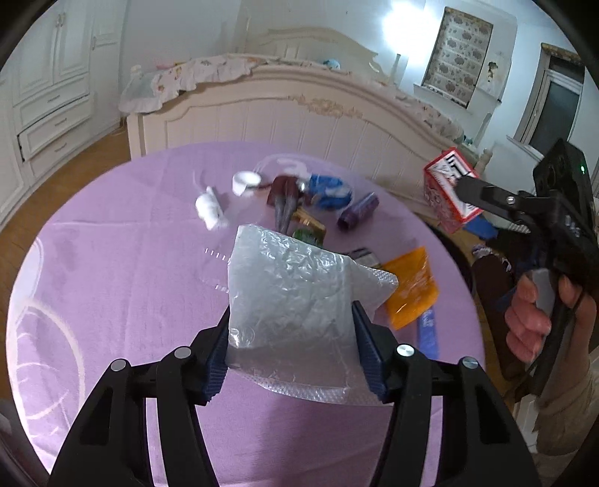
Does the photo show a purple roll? Yes.
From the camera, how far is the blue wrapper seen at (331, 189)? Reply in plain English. The image puts the blue wrapper seen at (331, 189) at a depth of 0.277 m.
